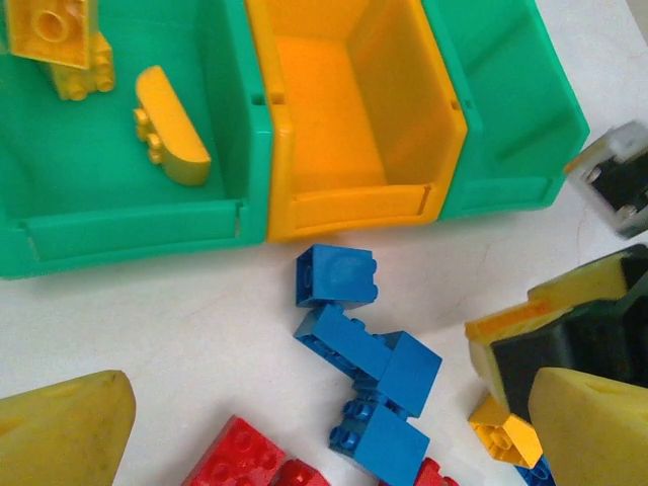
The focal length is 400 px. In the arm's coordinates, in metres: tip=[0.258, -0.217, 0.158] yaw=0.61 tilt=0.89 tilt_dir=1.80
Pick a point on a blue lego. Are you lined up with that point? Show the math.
Blue lego: at (334, 273)
Spot straight below the gripper: (224, 391)
Error right in the picture ≈ 0.051 m
Error up in the picture ≈ 0.063 m
Picture right, in the arm's axes = (cos(yaw), sin(yaw)) = (cos(0.61), sin(0.61)) = (0.820, 0.573)
Picture up, in the arm's axes = (-sin(yaw), cos(yaw)) = (-0.573, 0.820)
Move = error right × picture right + error up × picture up = 0.051 × (0.820, 0.573) + 0.063 × (-0.573, 0.820) = (0.006, 0.081) m
New position = tip + move = (0.258, -0.217) + (0.006, 0.081) = (0.264, -0.136) m
Length of the move = √(0.006² + 0.081²) = 0.081 m
Lined up (within 0.02 m)? 0.081 ≥ 0.02, so no
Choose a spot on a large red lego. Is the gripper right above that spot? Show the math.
Large red lego: at (241, 458)
Spot straight below the gripper: (224, 391)
Error right in the picture ≈ 0.008 m
Error up in the picture ≈ -0.031 m
Picture right, in the arm's axes = (cos(yaw), sin(yaw)) = (cos(0.61), sin(0.61)) = (0.820, 0.573)
Picture up, in the arm's axes = (-sin(yaw), cos(yaw)) = (-0.573, 0.820)
Move = error right × picture right + error up × picture up = 0.008 × (0.820, 0.573) + (-0.031) × (-0.573, 0.820) = (0.024, -0.021) m
New position = tip + move = (0.258, -0.217) + (0.024, -0.021) = (0.282, -0.238) m
Length of the move = √(0.024² + (-0.021)²) = 0.032 m
Lined up (within 0.02 m)? 0.032 ≥ 0.02, so no
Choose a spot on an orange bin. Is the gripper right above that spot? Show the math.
Orange bin: at (368, 116)
Spot straight below the gripper: (224, 391)
Error right in the picture ≈ 0.093 m
Error up in the picture ≈ 0.199 m
Picture right, in the arm's axes = (cos(yaw), sin(yaw)) = (cos(0.61), sin(0.61)) = (0.820, 0.573)
Picture up, in the arm's axes = (-sin(yaw), cos(yaw)) = (-0.573, 0.820)
Move = error right × picture right + error up × picture up = 0.093 × (0.820, 0.573) + 0.199 × (-0.573, 0.820) = (-0.038, 0.216) m
New position = tip + move = (0.258, -0.217) + (-0.038, 0.216) = (0.220, -0.001) m
Length of the move = √((-0.038)² + 0.216²) = 0.219 m
Lined up (within 0.02 m)? 0.219 ≥ 0.02, so no
